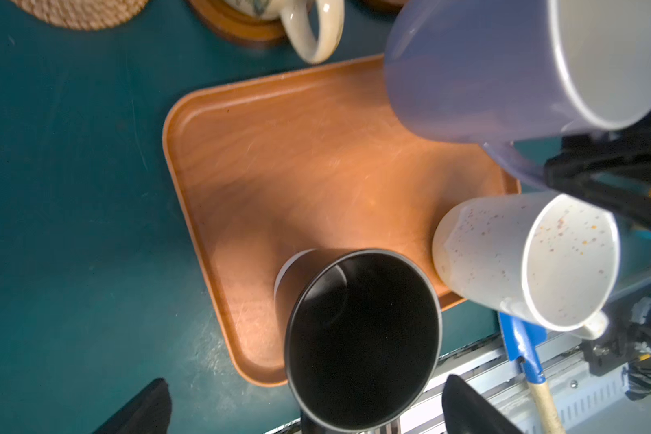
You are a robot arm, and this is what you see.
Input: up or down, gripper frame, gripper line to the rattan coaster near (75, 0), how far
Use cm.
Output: A correction of 12.6 cm up.
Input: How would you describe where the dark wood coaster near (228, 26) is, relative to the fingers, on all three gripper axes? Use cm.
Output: 5.8 cm to the left, 11.4 cm up and 17.5 cm forward in the hand's frame.
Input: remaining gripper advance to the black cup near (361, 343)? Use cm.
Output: 7.2 cm from the fingertips.
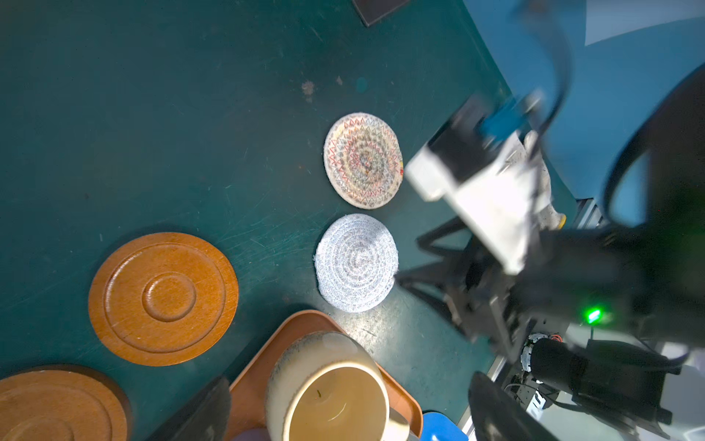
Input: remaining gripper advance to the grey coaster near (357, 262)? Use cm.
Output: 17.8 cm from the fingertips.
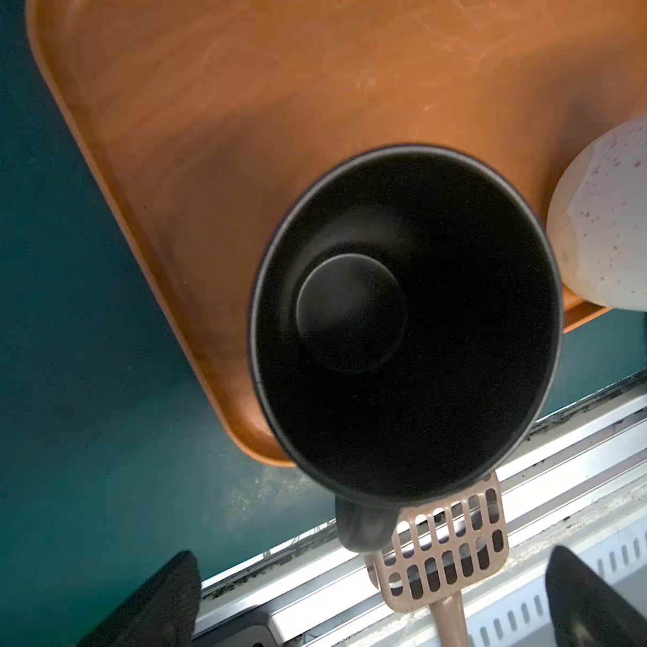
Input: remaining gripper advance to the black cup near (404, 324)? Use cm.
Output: 11.0 cm from the fingertips.
